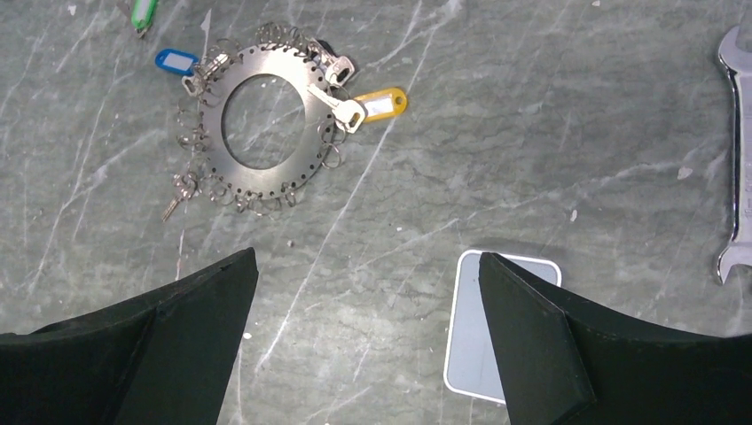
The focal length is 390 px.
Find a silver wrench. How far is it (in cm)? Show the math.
Pixel: (734, 150)
Edge pixels: (734, 27), (734, 265)
Apparent span = 265 − 27 = 238 px
Real span ≈ 15.6 cm
Depth = focal length × real span / apparent span = 390 × 15.6 / 238 = 25.6 cm
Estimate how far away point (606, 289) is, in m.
0.270
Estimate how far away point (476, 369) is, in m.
0.271
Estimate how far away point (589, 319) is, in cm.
7.6
